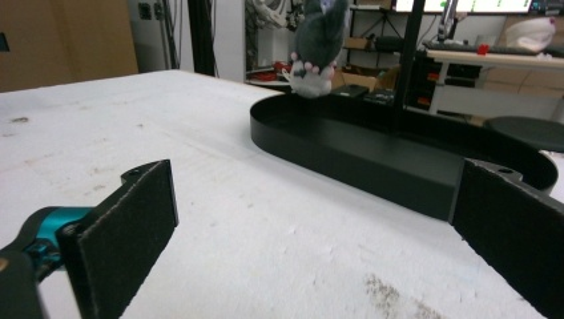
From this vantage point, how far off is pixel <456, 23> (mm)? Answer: 1498 mm from the camera.
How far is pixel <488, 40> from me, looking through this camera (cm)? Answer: About 133.0 cm.
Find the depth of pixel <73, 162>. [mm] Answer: About 272 mm.
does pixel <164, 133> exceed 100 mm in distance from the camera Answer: Yes
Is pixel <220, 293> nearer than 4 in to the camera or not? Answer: No
